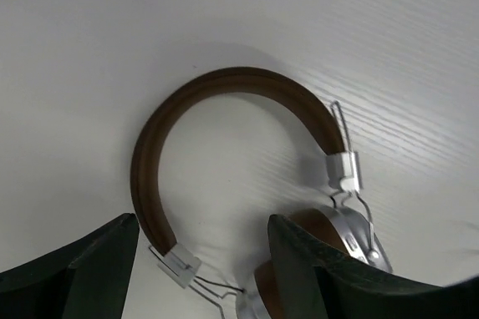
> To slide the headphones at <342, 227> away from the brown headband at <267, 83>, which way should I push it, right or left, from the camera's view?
Right
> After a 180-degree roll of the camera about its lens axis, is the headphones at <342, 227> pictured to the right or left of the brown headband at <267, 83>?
Left
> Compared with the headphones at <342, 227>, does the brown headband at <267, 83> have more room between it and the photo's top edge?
No
